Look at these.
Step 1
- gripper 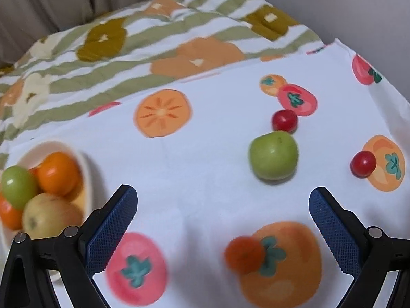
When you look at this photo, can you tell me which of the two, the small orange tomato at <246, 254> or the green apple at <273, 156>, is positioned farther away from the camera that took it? green apple
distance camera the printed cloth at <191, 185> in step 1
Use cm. 22.5
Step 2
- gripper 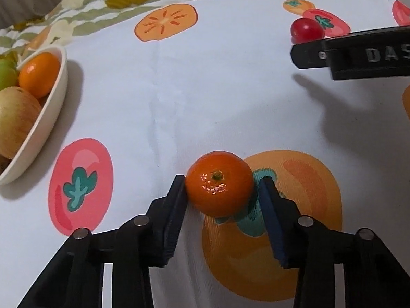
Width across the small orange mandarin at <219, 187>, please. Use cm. 3.6
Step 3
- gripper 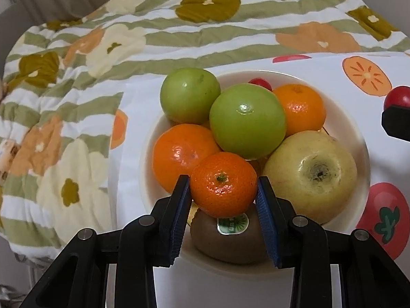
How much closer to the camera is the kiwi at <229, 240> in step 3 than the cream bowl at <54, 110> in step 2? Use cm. 2.9
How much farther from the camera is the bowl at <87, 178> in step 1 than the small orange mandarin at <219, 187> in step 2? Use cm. 9.2
